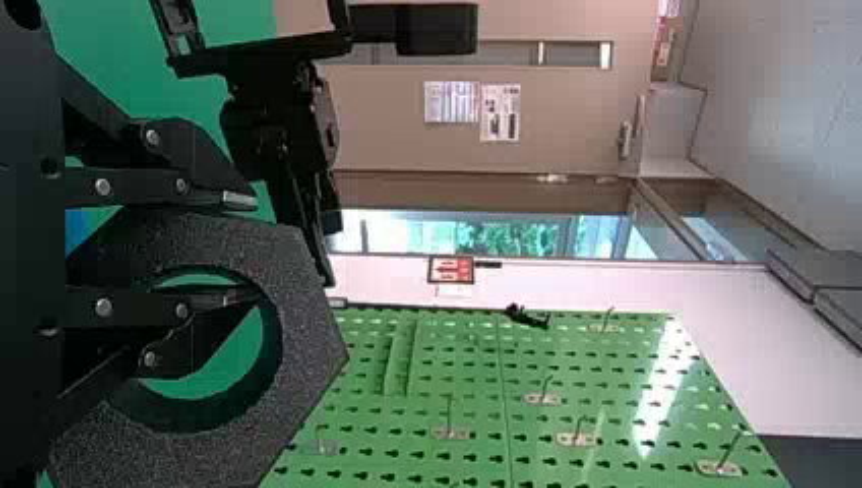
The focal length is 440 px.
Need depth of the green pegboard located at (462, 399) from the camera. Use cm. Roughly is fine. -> 95
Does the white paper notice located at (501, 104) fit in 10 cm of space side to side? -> no
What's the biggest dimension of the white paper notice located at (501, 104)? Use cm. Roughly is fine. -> 30
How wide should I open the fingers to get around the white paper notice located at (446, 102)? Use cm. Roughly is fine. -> 29
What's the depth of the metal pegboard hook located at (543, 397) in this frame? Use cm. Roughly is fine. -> 95
